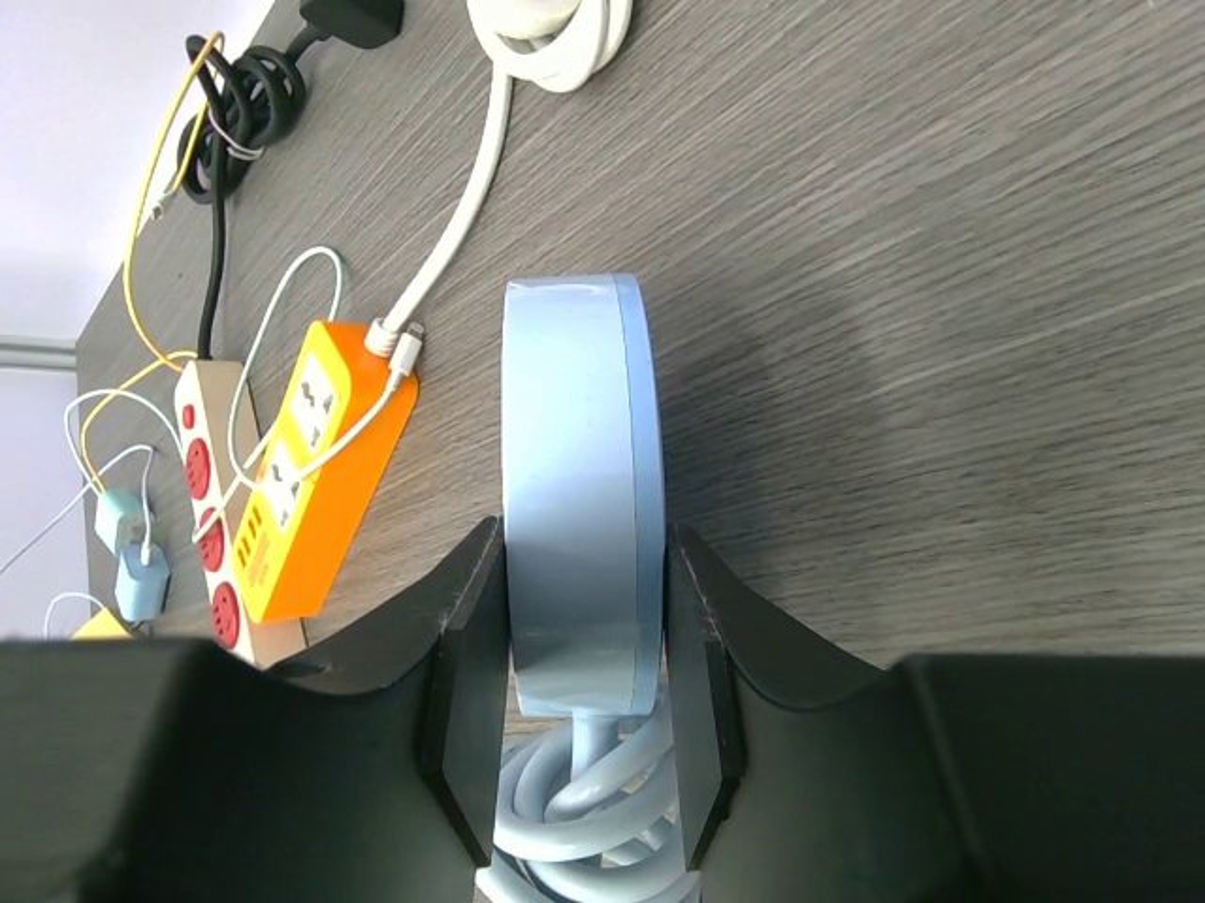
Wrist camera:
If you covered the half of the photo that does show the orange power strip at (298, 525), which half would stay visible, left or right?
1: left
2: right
2
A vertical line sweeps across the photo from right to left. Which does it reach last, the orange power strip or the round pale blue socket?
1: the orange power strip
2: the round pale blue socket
1
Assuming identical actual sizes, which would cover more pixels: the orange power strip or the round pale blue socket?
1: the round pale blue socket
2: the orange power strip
1
